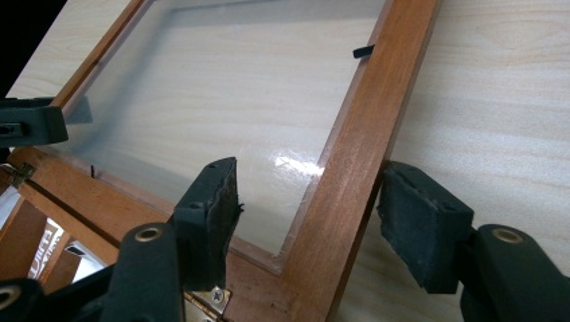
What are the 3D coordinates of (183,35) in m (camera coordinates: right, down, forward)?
(-0.089, -0.111, 0.257)

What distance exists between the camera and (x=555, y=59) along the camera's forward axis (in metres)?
0.119

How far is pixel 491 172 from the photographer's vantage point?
0.115 meters

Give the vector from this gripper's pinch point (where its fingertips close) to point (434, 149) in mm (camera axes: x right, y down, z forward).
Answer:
(57, -11, 15)

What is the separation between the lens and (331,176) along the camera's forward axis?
8.8 centimetres

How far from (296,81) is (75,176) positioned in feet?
0.452

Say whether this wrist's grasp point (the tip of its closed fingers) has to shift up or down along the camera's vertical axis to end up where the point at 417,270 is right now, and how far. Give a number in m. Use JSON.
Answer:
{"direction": "down", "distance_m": 0.021}

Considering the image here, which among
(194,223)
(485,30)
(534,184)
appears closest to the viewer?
(194,223)

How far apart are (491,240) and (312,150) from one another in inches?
3.98

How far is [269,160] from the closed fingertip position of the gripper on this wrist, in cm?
5.6

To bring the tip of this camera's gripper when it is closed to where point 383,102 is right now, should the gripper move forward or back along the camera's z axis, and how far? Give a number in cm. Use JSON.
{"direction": "back", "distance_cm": 2.1}

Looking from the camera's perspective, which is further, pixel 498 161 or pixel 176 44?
pixel 176 44

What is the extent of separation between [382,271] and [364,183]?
2.23 inches

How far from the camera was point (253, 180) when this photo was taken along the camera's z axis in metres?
0.165

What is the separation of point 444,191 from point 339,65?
4.55 inches

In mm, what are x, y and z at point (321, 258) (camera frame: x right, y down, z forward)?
(10, 26, 78)

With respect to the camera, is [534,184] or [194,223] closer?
[194,223]

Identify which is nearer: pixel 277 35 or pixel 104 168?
pixel 277 35

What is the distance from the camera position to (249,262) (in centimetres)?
8.4

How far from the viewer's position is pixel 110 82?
28.6 cm

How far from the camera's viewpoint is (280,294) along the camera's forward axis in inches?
3.04

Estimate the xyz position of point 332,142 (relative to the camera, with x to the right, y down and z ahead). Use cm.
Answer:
(2.4, -0.9, 14.8)

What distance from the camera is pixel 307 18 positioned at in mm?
194

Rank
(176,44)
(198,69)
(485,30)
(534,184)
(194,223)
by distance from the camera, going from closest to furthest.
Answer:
(194,223)
(534,184)
(485,30)
(198,69)
(176,44)

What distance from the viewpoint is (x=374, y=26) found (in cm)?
16.6

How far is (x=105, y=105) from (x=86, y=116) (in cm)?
2.8

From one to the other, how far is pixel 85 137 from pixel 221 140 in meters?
0.165
